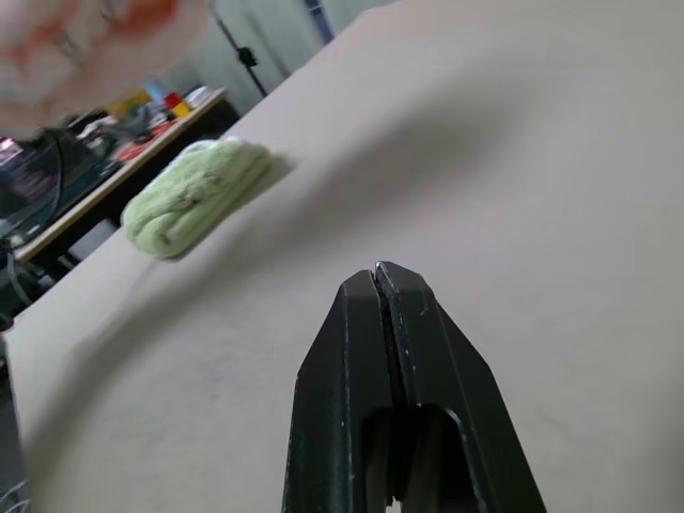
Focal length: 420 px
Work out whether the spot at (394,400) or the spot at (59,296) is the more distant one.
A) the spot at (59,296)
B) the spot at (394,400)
A
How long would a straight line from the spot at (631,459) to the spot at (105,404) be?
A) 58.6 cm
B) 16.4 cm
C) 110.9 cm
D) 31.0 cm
D
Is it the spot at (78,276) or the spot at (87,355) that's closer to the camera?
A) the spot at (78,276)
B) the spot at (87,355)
B
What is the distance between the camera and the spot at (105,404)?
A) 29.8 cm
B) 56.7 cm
A
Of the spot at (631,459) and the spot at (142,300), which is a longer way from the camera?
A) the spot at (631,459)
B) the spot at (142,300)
B
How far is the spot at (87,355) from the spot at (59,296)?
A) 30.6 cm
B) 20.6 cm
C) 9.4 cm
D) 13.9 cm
B
